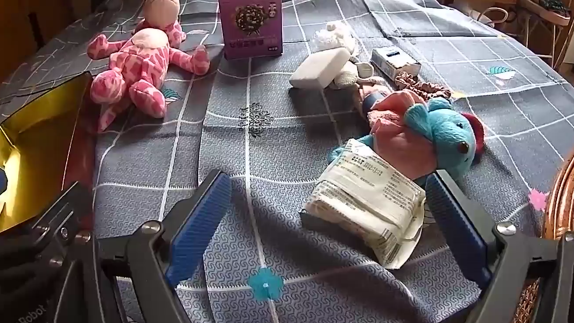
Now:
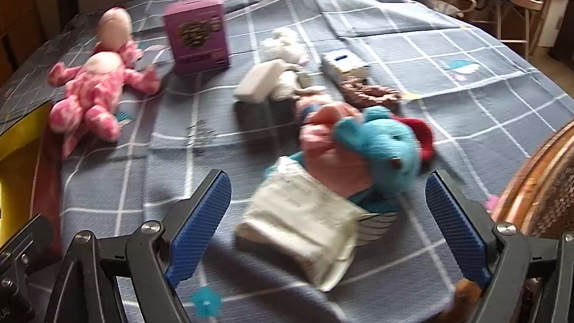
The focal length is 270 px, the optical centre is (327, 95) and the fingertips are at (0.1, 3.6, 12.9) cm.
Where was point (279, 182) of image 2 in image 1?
[352, 161]
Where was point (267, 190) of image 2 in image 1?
[340, 168]
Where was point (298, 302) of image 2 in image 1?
[367, 281]
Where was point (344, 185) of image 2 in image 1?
[412, 168]
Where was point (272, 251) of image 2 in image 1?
[343, 230]
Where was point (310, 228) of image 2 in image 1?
[382, 207]
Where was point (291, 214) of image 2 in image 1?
[365, 192]
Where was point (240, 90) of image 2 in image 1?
[299, 75]
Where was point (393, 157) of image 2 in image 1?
[461, 141]
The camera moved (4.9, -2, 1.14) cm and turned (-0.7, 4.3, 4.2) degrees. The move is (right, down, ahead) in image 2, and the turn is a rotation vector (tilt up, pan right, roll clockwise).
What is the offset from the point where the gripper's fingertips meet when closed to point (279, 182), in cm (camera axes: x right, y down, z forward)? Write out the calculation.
Same point in image 1: (352, 161)
Lens distortion: small
Corrected for the turn = (352, 161) rotated by (0.7, -4.3, -4.2) degrees = (336, 156)
Parallax in x = 336 − 279 = 57 px
Pixels from centre = 336 − 327 = 9 px
Depth = (focal length × move right − pixels from centre × move ahead) / parallax = (270 × 4.9 − 9 × 1.14) / 57 = (1323 − 10.26) / 57 = 1312.74 / 57 = 23.0 cm
Right of the camera ≈ -4.3 cm
Down from the camera ≈ 7.8 cm
From the fingertips = (right, down, depth) − fingertips = (-4.3, 7.8, 23.0) − (0.1, 3.6, 12.9) = (-4.4, 4.2, 10.1) cm
Between the fingers? no
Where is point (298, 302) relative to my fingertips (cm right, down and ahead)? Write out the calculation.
Same point in image 1: (367, 281)
Lens distortion: too large to triangulate
Estimated depth ≈ 16.0 cm
Right of the camera ≈ -2.2 cm
Down from the camera ≈ 15.8 cm
From the fingertips = (right, down, depth) − fingertips = (-2.2, 15.8, 16.0) − (0.1, 3.6, 12.9) = (-2.3, 12.2, 3.1) cm
Between the fingers? no
